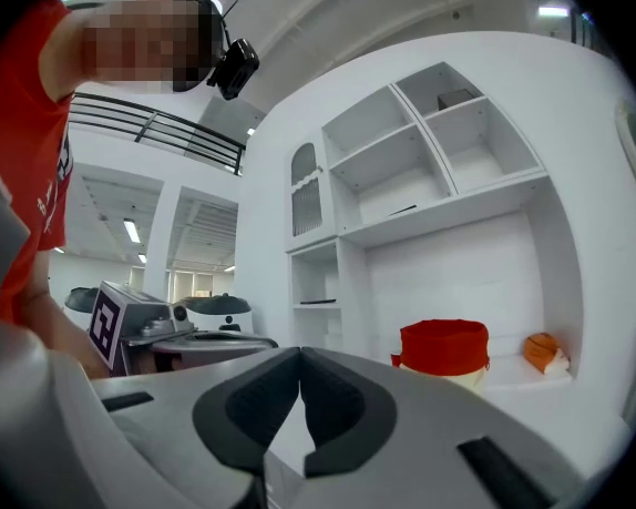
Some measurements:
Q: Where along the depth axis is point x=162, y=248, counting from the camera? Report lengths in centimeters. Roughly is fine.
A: 124 cm
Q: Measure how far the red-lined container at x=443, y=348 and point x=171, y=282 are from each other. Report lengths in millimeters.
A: 6408 mm
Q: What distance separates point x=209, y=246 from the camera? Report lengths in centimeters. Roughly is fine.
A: 343 cm
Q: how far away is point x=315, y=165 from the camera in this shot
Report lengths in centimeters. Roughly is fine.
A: 71 cm
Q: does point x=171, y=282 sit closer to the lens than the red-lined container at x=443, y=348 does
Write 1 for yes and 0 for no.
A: 0
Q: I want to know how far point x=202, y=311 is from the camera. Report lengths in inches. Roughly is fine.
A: 33 in
